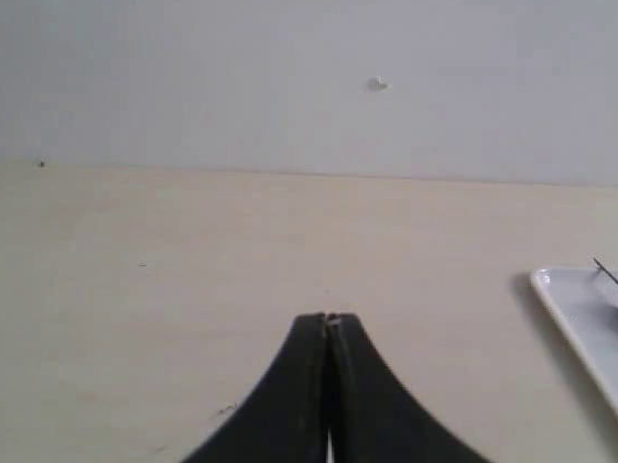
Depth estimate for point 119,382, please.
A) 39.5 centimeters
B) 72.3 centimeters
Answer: A)
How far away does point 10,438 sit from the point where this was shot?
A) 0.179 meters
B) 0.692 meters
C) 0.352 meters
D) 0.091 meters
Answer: C)
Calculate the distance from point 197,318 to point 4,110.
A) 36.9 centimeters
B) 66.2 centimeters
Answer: A)
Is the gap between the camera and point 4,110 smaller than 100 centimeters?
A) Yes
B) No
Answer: A)
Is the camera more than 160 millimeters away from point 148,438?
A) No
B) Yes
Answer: B)
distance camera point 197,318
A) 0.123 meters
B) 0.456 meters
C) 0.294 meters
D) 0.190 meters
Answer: B)
